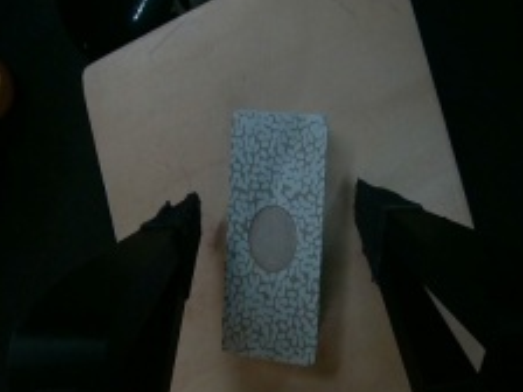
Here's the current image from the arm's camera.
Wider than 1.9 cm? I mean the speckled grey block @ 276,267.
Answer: Yep.
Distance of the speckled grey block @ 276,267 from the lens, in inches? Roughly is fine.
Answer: 5 in.
